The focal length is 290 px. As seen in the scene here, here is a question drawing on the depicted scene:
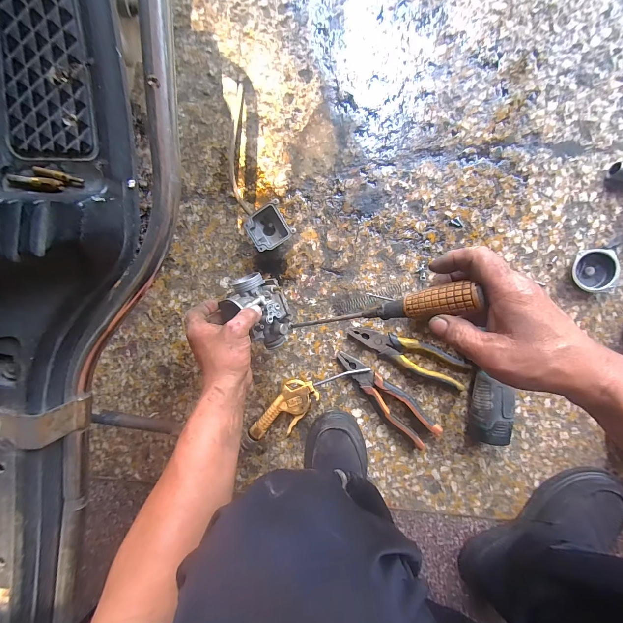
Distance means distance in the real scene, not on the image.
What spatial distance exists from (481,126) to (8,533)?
0.762 metres

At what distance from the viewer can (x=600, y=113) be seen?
424 mm

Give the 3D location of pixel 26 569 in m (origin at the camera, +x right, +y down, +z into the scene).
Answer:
(-0.290, 0.263, 0.298)

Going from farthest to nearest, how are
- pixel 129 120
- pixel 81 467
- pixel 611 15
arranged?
pixel 611 15 > pixel 81 467 > pixel 129 120

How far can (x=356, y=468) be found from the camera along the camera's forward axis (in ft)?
1.440

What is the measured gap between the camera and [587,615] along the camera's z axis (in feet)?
1.014

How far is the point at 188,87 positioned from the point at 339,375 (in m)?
0.547

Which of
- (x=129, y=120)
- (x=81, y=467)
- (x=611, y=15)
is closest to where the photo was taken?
(x=129, y=120)

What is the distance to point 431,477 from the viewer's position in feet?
1.556

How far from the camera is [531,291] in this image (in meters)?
0.213

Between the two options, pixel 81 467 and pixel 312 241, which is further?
pixel 312 241

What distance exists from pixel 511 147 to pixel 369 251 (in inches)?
10.16

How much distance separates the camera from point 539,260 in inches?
17.49

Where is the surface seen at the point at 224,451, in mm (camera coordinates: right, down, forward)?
(-91, 148, 309)

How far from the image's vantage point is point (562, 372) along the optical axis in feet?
0.657

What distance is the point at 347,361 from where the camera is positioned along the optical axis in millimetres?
473

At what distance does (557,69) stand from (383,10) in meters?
0.274

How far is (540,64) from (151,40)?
0.530m

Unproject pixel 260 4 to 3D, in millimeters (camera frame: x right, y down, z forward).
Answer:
(-83, -498, 475)

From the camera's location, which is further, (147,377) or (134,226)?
(147,377)

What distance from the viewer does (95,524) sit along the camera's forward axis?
54.1 centimetres

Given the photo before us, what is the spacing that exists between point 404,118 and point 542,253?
298 mm

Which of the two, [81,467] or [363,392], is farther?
[363,392]
